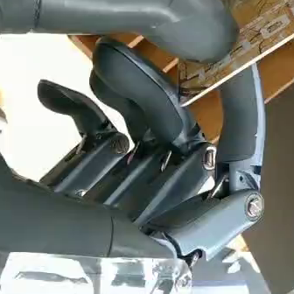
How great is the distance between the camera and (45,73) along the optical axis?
1.058ft

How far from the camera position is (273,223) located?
0.936ft

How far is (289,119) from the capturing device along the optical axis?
339 mm

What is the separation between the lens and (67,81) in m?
0.336

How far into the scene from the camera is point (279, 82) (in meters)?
0.237

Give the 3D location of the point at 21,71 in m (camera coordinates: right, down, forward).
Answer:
(-0.093, -0.058, 0.313)

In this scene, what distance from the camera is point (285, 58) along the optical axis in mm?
242

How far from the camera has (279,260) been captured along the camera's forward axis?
0.868 ft

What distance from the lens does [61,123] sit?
373mm

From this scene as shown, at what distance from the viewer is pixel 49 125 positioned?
0.368 m
